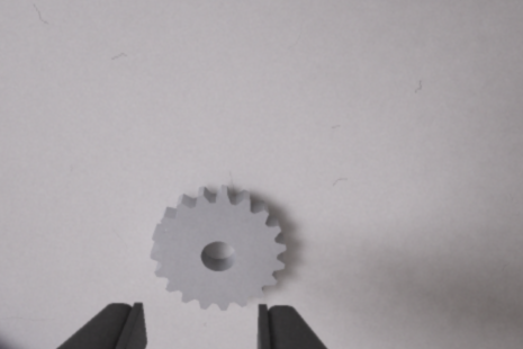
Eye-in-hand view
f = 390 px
Please say distance from gripper finger tip until the gear. [mm] Digits only.
54
My fingers vs the surface at (517, 21): how far apart, left to right (mm)? Digits only. Positive means right.
99
Looking at the image, does the surface at (271, 46) sit to the right of the end effector? Answer yes or no.
Yes
Give me the depth of the surface at (271, 46). [mm] Digits only.
128
How far into the scene is the surface at (517, 21), counting from the camera (mm)? Digits only.
126
Based on the hand-eye camera, up or down to aim at the surface at (271, 46)?
up
